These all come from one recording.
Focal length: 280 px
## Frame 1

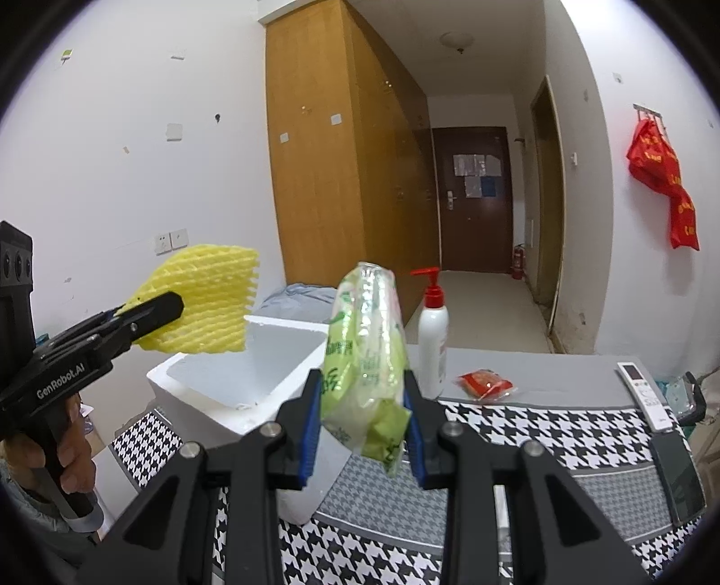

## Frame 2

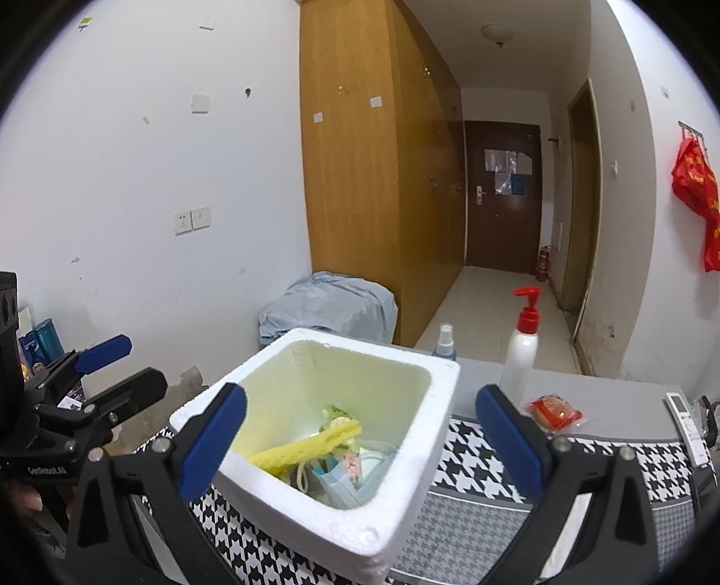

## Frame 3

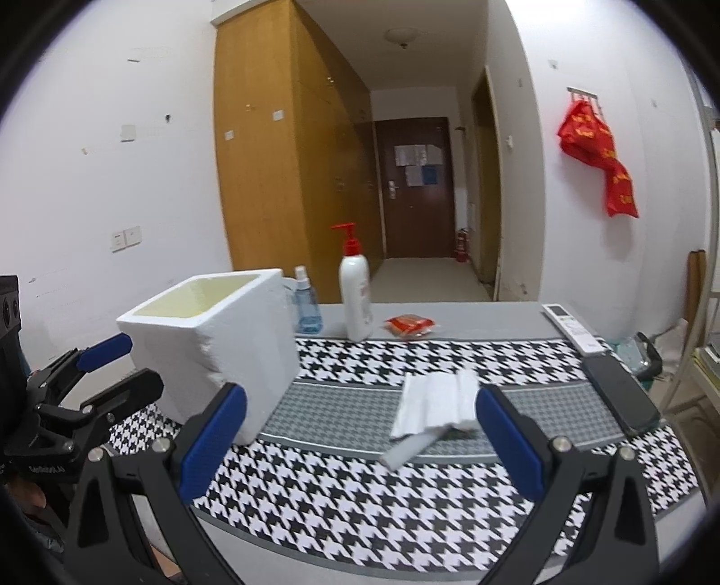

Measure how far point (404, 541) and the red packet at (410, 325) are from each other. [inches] roughly 13.8 inches
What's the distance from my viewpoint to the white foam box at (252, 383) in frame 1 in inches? roughly 14.5 inches
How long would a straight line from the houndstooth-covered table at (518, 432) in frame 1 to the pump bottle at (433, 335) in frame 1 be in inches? roughly 7.4 inches
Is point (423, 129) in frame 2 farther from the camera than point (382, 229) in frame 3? no
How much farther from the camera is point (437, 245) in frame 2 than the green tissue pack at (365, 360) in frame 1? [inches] 79.5 inches
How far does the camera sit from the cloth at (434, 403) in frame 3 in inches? roughly 11.6 inches
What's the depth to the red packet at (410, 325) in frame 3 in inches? roughly 18.5 inches
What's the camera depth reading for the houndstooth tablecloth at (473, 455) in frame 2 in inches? roughly 11.6 inches
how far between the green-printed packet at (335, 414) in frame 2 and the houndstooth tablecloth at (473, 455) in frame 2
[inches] roughly 7.4 inches
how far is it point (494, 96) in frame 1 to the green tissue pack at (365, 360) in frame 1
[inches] roughly 165.2 inches
